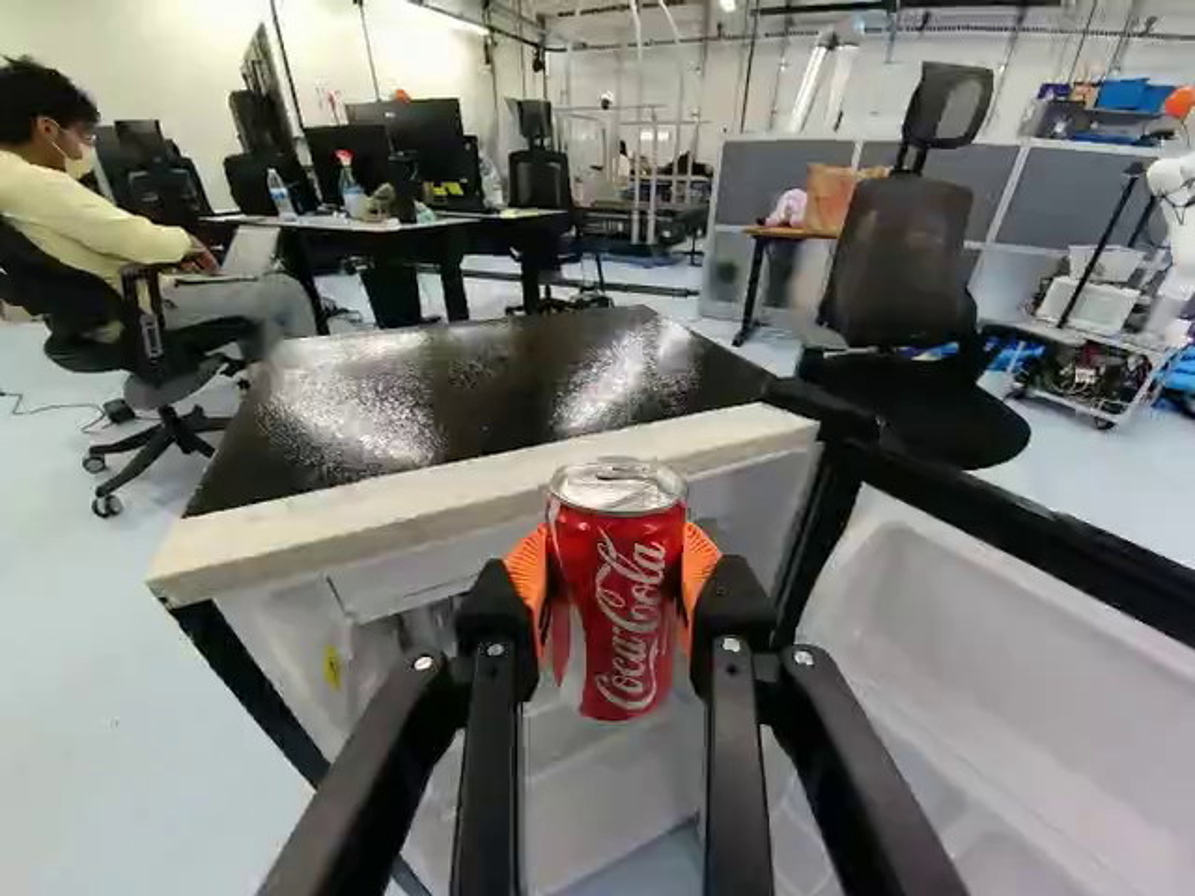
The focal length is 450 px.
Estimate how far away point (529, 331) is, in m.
0.547
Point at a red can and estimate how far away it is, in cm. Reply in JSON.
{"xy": [620, 577], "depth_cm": 17.1}
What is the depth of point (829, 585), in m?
0.334
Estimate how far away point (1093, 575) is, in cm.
25.1
